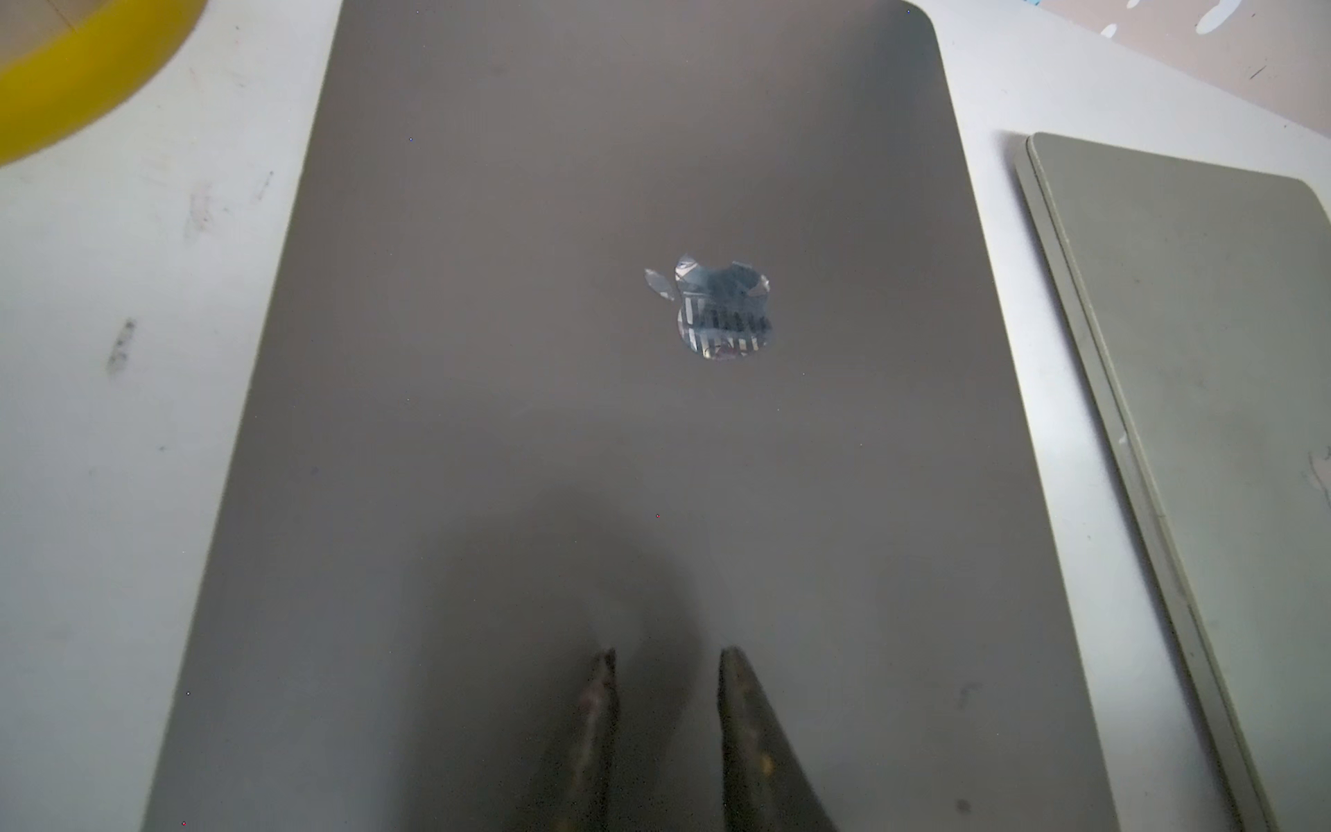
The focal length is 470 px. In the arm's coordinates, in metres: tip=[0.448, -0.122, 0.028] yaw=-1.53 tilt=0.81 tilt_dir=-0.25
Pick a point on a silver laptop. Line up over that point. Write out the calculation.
Silver laptop: pixel (1187, 359)
Spot straight below the gripper: (654, 664)
Offset right in the image ≈ 0.216 m
Offset up in the image ≈ 0.090 m
Image right, in the arm's axes = (cos(yaw), sin(yaw)) = (cos(-1.53), sin(-1.53)) = (0.041, -0.999)
Image up, in the arm's axes = (-sin(yaw), cos(yaw)) = (0.999, 0.041)
Move = offset right * image right + offset up * image up = 0.216 * (0.041, -0.999) + 0.090 * (0.999, 0.041) = (0.099, -0.212) m
New position = tip + move = (0.448, -0.122) + (0.099, -0.212) = (0.547, -0.334) m
Length of the move = sqrt(0.099^2 + (-0.212)^2) = 0.234 m
Already lined up (within 0.02 m)? 0.234 >= 0.02, so no
